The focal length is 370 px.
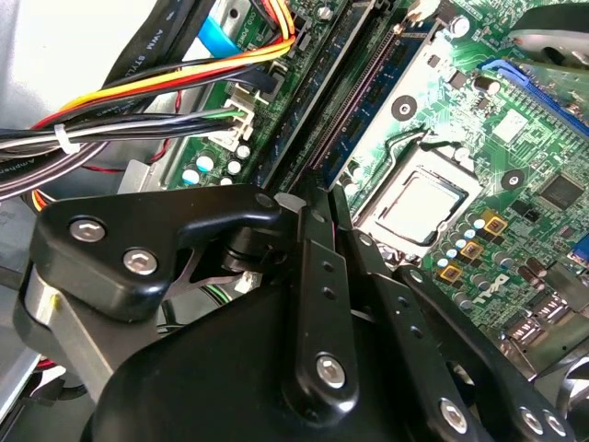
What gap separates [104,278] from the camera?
6.8cm

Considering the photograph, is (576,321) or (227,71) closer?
(227,71)

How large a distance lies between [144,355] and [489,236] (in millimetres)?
201

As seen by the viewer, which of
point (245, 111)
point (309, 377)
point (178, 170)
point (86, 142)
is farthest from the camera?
point (178, 170)

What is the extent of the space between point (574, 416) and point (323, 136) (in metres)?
0.189

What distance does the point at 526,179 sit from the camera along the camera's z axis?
191 mm

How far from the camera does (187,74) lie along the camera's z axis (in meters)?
0.108

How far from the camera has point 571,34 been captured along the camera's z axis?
106mm

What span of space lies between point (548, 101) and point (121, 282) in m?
0.183

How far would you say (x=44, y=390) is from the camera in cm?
16.1

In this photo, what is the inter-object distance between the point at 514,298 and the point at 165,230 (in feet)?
0.772

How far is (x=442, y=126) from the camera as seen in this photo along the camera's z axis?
17.3 cm

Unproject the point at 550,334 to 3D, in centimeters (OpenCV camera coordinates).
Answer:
(16.6, 7.5, 23.3)

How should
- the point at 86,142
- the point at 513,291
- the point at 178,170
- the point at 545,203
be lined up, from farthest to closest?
the point at 513,291
the point at 545,203
the point at 178,170
the point at 86,142

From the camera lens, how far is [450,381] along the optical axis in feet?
0.251

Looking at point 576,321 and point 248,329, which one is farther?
point 576,321

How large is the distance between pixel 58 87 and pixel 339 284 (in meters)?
0.163

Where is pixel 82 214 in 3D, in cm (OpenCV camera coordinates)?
(-4.5, -0.1, 7.7)

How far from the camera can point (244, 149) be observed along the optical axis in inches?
6.38

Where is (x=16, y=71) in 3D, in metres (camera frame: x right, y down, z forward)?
(-0.128, -0.068, 0.166)

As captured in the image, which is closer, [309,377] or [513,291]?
[309,377]

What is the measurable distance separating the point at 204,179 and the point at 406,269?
0.333 feet

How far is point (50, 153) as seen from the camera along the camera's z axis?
0.383ft
